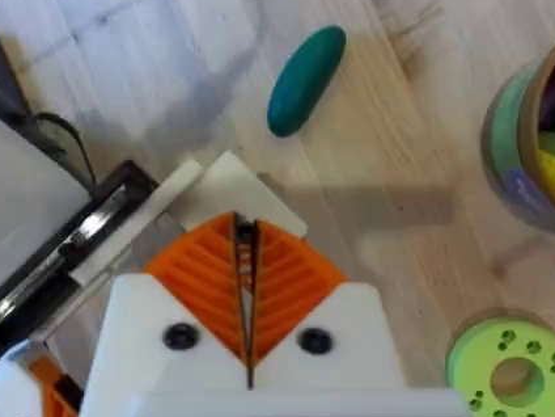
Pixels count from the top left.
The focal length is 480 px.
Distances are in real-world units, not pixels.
### dist the spot at (229,298) to the spot at (59,167)? A rough figure will do.
The distance is about 95 millimeters.

### Checking: how far is the spot at (505,286) from my camera right now? A rough figure will do.
Maybe 382 millimeters.

### How far from the camera would you say the spot at (39,215) is? A rough figure will do.
That's 180 millimeters.

### Judging from the image, how far is the spot at (541,350) from the spot at (39,215)? A rough figure will do.
It comes to 354 millimeters.

### Is the distance from the camera to the spot at (224,293) greater than the distance to the spot at (541,350)?
no

